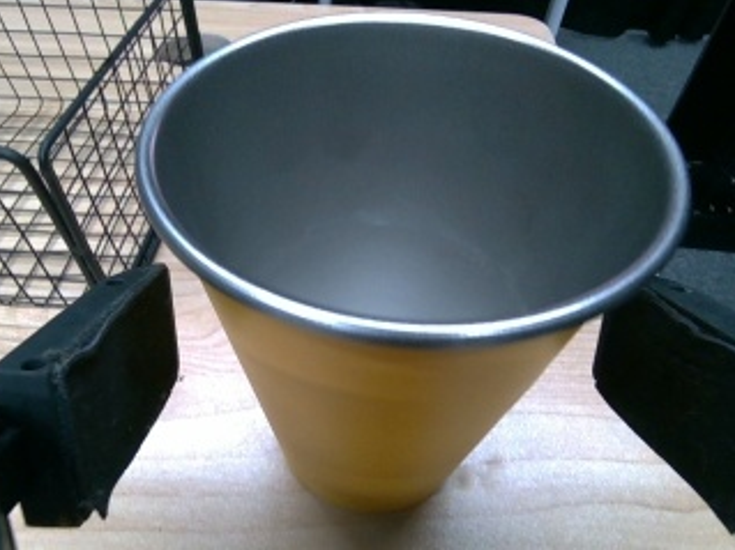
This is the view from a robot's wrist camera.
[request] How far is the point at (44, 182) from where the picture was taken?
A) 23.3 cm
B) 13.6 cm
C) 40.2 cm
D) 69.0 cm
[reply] B) 13.6 cm
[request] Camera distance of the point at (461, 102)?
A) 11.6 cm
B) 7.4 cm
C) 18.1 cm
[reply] A) 11.6 cm
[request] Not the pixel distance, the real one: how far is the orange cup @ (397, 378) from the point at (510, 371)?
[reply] 1.5 cm
